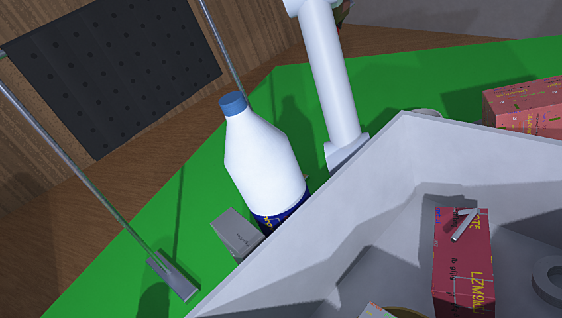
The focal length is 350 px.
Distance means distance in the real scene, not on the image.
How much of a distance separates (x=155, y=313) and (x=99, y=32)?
45.3 centimetres

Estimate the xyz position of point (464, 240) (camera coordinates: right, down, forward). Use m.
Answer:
(0.227, 0.100, 0.436)

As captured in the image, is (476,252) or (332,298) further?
(332,298)

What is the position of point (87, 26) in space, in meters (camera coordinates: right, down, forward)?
(-0.255, -0.175, 0.465)

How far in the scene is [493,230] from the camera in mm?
508

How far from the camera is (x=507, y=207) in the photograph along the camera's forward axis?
0.48m

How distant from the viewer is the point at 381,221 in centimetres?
55.5

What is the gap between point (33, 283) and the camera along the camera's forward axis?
2220 mm

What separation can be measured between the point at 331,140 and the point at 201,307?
303mm

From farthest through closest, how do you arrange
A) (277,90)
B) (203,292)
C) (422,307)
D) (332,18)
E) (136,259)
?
(277,90) → (136,259) → (203,292) → (332,18) → (422,307)

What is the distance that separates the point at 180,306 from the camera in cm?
59.7

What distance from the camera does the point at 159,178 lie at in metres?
2.69

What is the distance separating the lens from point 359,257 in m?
0.54

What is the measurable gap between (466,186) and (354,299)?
0.751 ft

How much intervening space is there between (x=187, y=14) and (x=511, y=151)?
0.49m

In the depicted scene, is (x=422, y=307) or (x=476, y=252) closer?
(x=476, y=252)

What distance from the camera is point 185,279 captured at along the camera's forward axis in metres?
0.62
